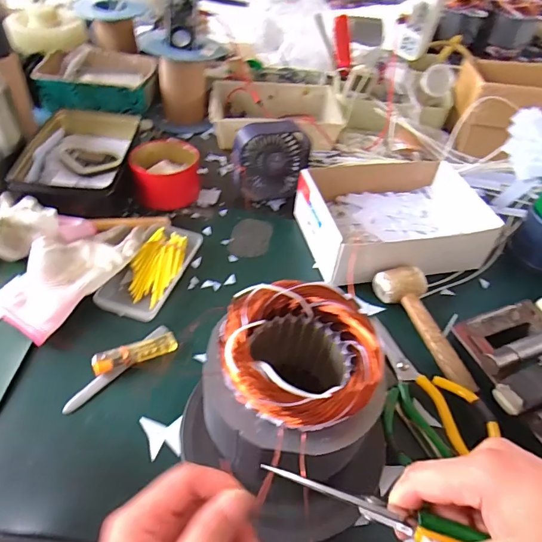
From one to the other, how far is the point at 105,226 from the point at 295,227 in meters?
0.278

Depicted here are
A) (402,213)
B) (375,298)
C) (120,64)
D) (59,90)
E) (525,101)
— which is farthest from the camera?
(120,64)

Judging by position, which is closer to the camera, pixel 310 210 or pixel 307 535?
pixel 307 535

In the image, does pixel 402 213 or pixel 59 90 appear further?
pixel 59 90

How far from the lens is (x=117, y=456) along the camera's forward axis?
0.406 metres

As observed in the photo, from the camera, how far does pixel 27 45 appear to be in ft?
2.997

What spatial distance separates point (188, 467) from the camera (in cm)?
27.4

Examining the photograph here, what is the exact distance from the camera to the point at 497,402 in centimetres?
44.2

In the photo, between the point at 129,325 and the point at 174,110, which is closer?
the point at 129,325

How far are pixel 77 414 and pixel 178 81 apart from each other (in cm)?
64.1

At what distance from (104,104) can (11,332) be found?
517 mm

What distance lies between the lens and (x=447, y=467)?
0.244 m

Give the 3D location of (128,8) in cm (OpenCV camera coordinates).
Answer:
(-30.3, -55.7, 90.3)

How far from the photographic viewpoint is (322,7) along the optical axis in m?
1.066

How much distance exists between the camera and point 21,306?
19.10 inches

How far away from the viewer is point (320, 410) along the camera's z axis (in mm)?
298

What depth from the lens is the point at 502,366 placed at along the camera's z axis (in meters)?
0.453

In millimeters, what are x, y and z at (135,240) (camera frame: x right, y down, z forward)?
(-178, -40, 560)

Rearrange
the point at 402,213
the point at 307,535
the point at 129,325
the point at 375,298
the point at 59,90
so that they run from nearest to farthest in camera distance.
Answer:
the point at 307,535 → the point at 129,325 → the point at 375,298 → the point at 402,213 → the point at 59,90

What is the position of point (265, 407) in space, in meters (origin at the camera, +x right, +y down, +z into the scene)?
(-0.004, 0.099, 0.310)

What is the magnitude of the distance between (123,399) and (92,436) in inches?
1.74

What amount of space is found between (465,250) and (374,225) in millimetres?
129

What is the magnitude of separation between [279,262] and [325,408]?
33.3cm
